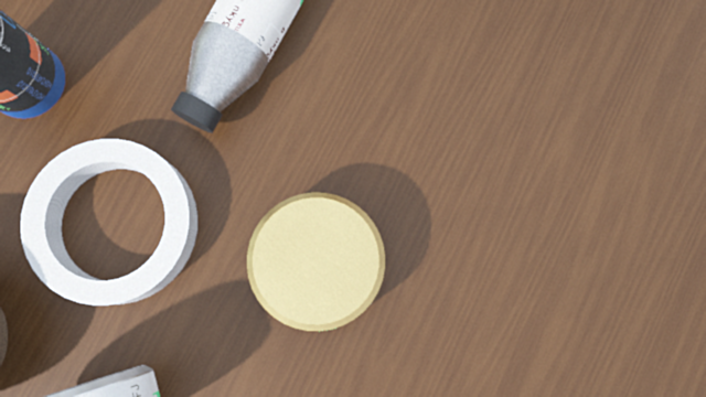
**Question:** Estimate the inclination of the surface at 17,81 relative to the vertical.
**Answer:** Approx. 0 deg.

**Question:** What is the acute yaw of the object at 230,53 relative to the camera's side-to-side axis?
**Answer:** Approx. 63 deg.

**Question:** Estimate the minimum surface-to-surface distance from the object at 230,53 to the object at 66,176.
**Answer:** Approx. 2.9 centimetres.

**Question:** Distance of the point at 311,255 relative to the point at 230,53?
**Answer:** Approx. 13.5 centimetres.

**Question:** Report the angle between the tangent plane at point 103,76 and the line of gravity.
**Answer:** Approx. 90 deg.

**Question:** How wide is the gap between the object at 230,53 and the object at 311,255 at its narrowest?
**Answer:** Approx. 6.5 centimetres.

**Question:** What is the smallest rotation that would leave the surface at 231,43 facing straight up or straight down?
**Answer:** Approx. 13 deg.

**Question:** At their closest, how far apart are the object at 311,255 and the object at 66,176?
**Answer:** Approx. 4.1 centimetres.

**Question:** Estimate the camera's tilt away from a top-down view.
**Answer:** Approx. 9 deg.

